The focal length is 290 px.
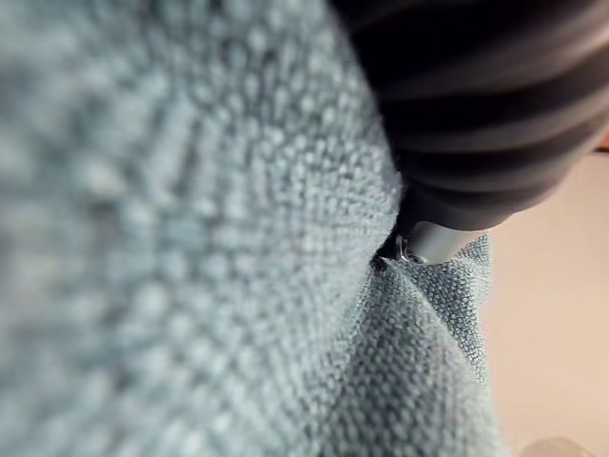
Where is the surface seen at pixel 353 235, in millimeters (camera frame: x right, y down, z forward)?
(10, 0, 71)

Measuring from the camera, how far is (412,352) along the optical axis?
0.217 feet

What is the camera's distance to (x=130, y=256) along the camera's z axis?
4.2 centimetres

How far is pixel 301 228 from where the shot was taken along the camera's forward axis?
0.06 m

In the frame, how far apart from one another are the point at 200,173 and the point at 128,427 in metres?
0.04

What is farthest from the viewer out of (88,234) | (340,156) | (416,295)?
(416,295)

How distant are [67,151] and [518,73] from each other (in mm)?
70

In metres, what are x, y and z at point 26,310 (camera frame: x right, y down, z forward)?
(-0.037, 0.009, 0.036)

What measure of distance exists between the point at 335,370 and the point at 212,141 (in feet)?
0.17

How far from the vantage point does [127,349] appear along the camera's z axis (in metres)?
0.04

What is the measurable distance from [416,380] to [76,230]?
65mm

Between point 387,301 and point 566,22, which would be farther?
point 387,301

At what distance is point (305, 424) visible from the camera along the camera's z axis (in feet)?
0.20

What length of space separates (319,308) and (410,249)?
0.05 meters

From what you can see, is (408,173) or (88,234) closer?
(88,234)

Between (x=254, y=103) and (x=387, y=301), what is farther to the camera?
(x=387, y=301)

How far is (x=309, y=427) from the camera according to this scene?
0.06 m

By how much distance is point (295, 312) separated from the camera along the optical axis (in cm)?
6.0

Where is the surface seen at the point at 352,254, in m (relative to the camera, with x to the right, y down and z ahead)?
(0.010, 0.004, 0.071)

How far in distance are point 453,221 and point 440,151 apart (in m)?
0.03

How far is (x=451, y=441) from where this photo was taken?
0.05 m

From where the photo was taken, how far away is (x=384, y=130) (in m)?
0.07

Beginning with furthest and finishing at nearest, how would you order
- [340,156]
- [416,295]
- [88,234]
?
[416,295], [340,156], [88,234]
